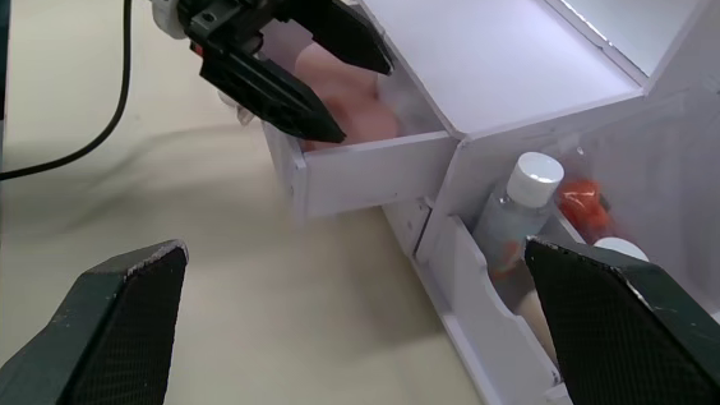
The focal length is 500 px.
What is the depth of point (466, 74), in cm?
28.1
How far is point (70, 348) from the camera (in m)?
0.061
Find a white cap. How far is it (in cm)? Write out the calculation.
Location: (536, 175)
Edge pixels: (522, 205), (547, 156)
Size in the image = sqrt((547 - 522)^2 + (205 - 156)^2) = 55 px
Real size: about 2.8 cm
Depth = focal length * real size / size in the image = 500 * 2.8 / 55 = 25.5 cm
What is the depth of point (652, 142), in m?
0.306
